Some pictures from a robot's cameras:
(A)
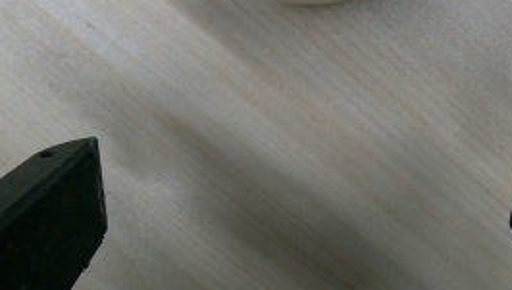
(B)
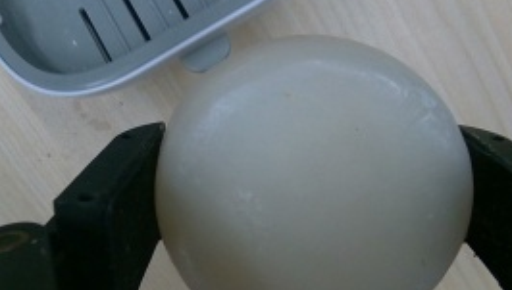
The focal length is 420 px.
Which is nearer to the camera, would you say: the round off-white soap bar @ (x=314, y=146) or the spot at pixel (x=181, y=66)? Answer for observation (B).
round off-white soap bar @ (x=314, y=146)
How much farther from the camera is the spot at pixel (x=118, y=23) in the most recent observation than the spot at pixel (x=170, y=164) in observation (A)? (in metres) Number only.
0.037
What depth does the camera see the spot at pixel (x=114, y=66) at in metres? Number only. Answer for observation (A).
0.114
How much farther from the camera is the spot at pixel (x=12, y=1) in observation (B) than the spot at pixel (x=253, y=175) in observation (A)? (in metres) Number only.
0.037
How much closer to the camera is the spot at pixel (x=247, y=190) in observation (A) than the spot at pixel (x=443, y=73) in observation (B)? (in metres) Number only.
0.092
